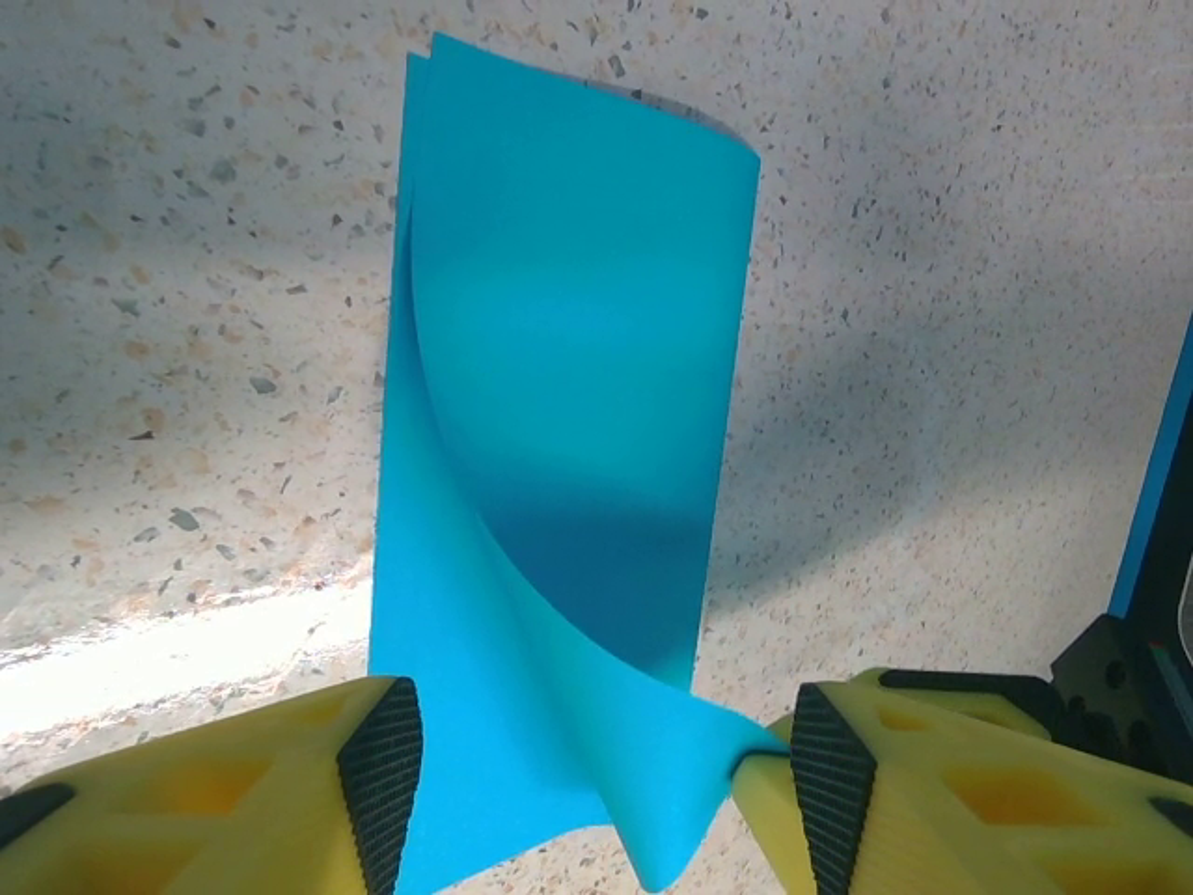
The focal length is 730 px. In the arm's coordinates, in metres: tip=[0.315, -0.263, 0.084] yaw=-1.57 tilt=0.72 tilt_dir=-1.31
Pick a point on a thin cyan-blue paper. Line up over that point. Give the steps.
Thin cyan-blue paper: pixel (573, 247)
Where the gripper would land: (375, 533)
Offset right in the picture ≈ 0.049 m
Offset up in the picture ≈ 0.055 m
Picture right, in the arm's axes = (cos(yaw), sin(yaw)) = (cos(-1.57), sin(-1.57)) = (0.001, -1.000)
Picture up, in the arm's axes = (-sin(yaw), cos(yaw)) = (1.000, 0.001)
Move = offset right × picture right + offset up × picture up = 0.049 × (0.001, -1.000) + 0.055 × (1.000, 0.001) = (0.055, -0.049) m
Goal = tip + move = (0.315, -0.263) + (0.055, -0.049) = (0.370, -0.312) m
Length of the move = √(0.055² + (-0.049)²) = 0.074 m
Lined up already (within 0.02 m)? 0.074 ≥ 0.02, so no
